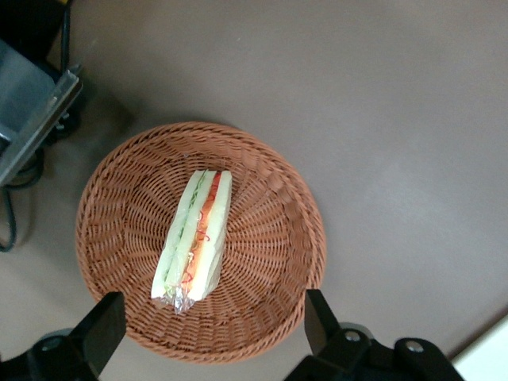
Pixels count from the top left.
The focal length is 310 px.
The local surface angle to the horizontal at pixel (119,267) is 59 deg.
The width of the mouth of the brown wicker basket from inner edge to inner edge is 27.2cm.
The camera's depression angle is 78 deg.
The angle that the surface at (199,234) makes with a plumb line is 46 deg.
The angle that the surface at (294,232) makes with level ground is 61 deg.
